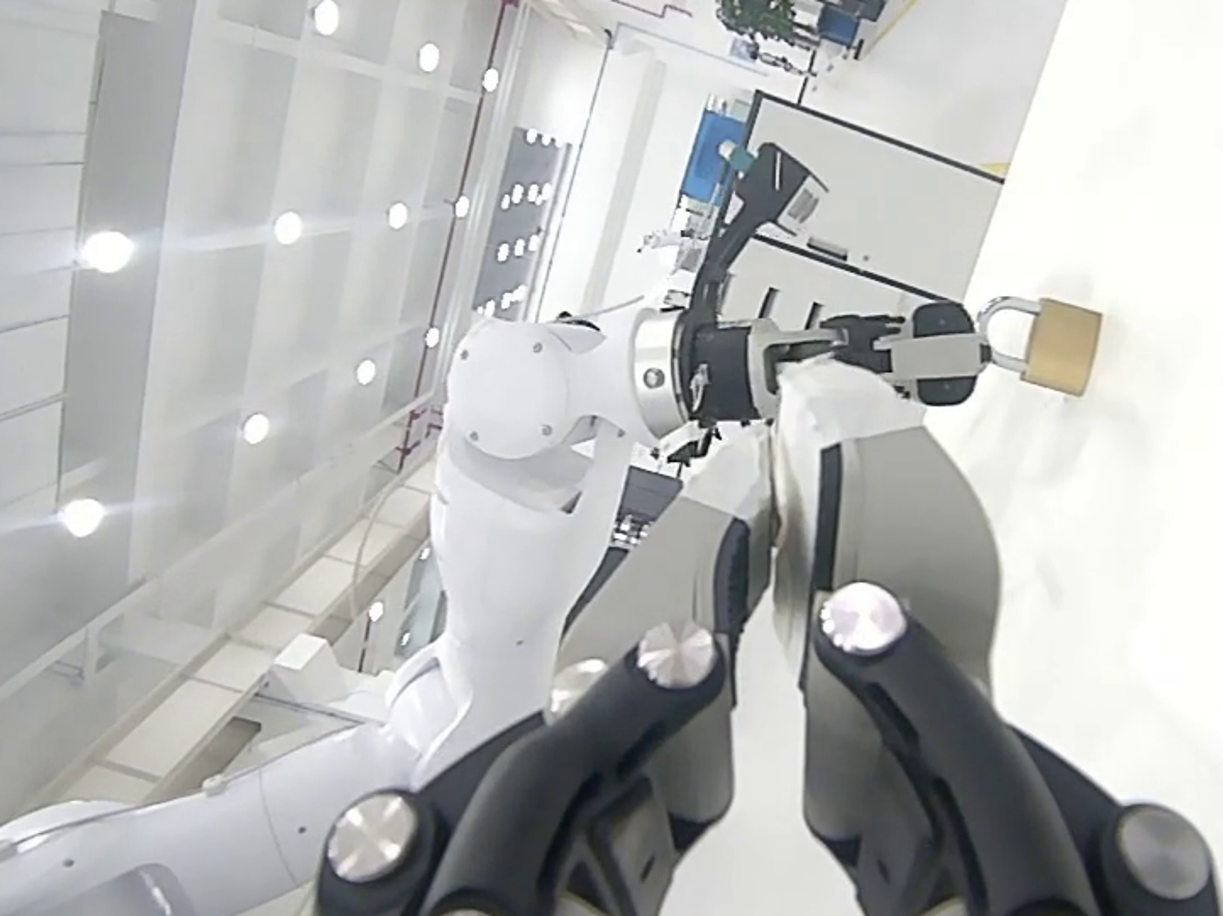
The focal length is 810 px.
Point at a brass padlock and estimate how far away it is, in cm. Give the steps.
Location: (1056, 358)
Edges: (1024, 380), (1047, 299)
Apparent size = sqrt((1047 - 1024)^2 + (380 - 299)^2) = 84 px
Physical size: about 4.5 cm
Distance = focal length * physical size / apparent size = 810 * 4.5 / 84 = 43.4 cm
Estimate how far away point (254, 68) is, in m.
4.325
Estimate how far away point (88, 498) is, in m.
4.057
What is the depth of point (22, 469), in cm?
361.6
